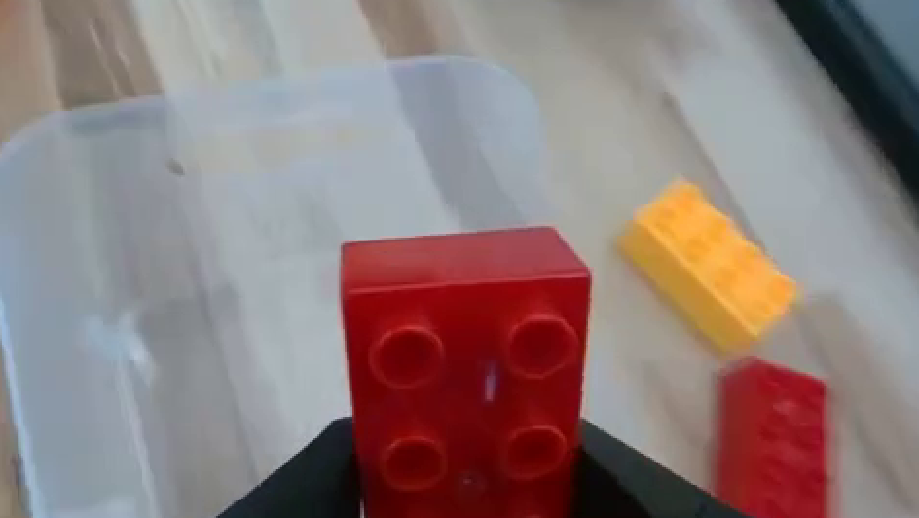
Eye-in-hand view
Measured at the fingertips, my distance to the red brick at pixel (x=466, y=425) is 0.9 in.
